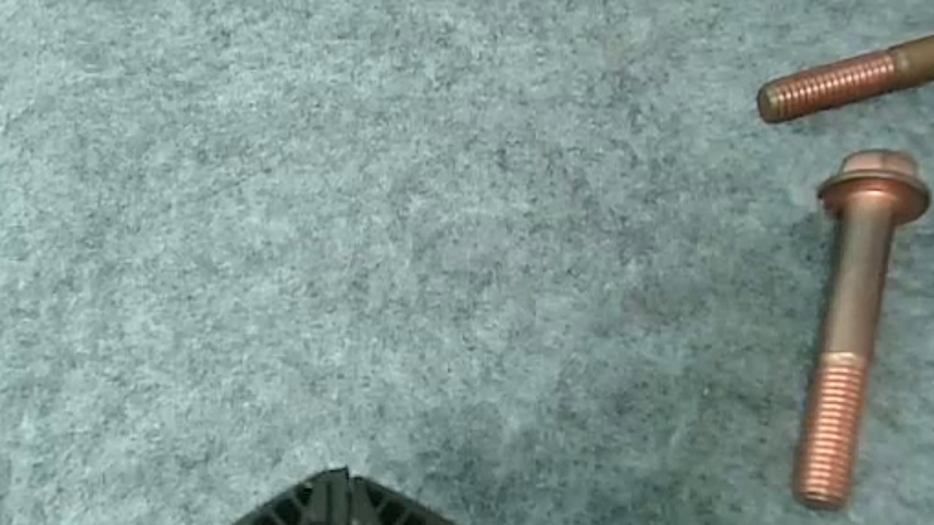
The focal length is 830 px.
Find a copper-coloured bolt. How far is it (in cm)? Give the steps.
Pixel: (874, 195)
Opposite edges: (848, 491), (877, 151)
Size in the image = sqrt((877 - 848)**2 + (491 - 151)**2) = 341 px
Actual size ~ 7.0 cm
Distance = focal length * actual size / size in the image = 830 * 7.0 / 341 = 17.0 cm
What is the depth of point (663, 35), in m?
0.21
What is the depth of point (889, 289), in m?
0.18
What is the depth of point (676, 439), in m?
0.17
